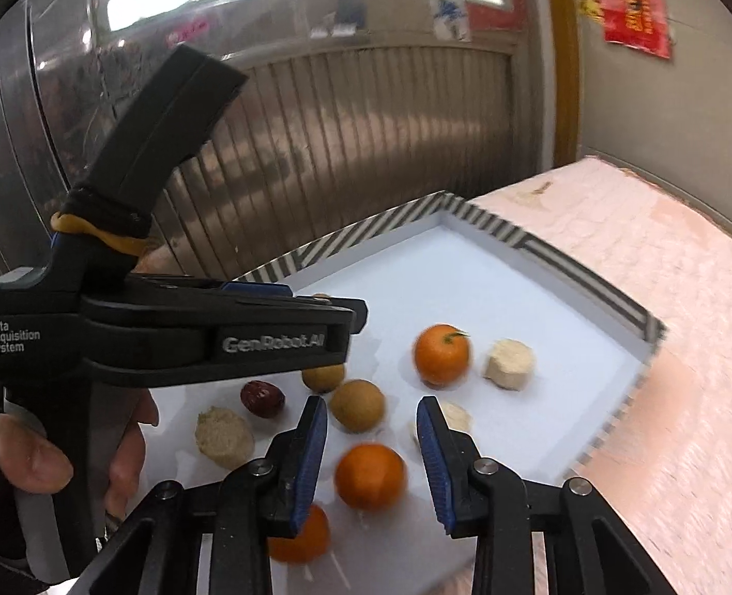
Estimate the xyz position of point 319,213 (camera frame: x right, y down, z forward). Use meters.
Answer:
(-0.062, -0.112, 0.412)

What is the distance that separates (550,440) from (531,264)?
0.135 meters

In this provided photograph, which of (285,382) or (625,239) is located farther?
(625,239)

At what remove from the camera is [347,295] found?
0.241m

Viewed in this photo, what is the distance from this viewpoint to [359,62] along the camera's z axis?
12.70 inches

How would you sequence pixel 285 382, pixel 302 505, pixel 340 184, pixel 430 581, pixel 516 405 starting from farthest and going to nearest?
1. pixel 340 184
2. pixel 285 382
3. pixel 516 405
4. pixel 430 581
5. pixel 302 505

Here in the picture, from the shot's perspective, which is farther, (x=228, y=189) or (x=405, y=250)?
(x=228, y=189)

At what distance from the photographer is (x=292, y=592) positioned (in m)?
0.095

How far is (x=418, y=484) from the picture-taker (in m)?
0.132

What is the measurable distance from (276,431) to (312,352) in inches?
3.96

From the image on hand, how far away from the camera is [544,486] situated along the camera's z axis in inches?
2.56

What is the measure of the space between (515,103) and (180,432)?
695 mm

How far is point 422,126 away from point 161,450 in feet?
1.617

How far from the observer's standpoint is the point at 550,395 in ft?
0.501

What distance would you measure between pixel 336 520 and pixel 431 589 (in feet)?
0.185

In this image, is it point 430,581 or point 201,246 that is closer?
point 430,581

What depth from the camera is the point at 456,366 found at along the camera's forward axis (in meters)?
0.155

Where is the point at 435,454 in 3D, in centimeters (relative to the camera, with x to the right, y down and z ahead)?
(2.1, 4.7, 8.7)

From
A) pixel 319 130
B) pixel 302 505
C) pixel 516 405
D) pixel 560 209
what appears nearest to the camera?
pixel 302 505

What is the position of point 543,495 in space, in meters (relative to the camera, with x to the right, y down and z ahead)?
(0.047, 0.051, 0.062)

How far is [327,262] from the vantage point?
0.255 m

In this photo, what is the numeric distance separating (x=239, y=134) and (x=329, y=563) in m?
0.380

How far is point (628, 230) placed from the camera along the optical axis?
0.268m
